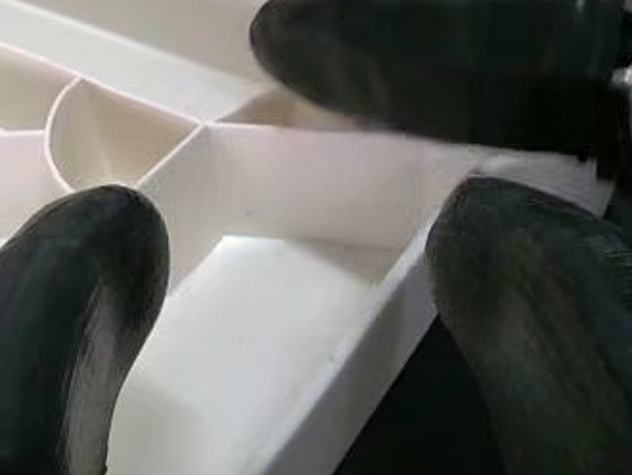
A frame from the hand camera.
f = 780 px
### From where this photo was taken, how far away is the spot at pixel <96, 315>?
2.9 in

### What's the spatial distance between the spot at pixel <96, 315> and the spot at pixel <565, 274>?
1.7 in

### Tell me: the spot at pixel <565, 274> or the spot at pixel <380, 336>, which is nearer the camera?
the spot at pixel <565, 274>

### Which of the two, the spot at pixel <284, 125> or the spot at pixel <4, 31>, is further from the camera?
the spot at pixel <4, 31>

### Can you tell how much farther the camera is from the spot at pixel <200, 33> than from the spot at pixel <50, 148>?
2.4 in

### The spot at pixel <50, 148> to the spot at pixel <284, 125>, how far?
2.0 in

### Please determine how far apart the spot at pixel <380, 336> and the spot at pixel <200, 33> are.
4.4 in

